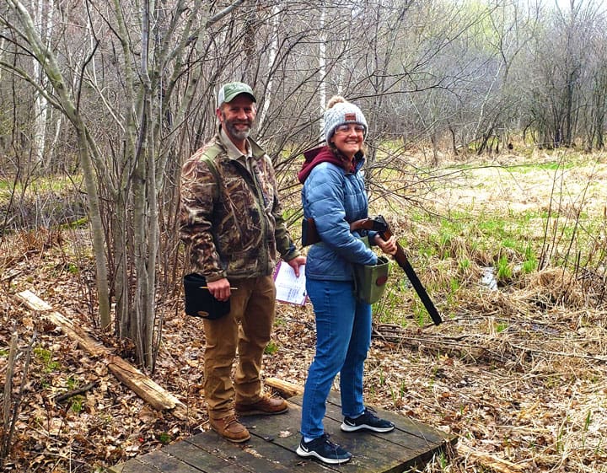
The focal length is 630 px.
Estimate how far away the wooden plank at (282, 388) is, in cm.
488.7
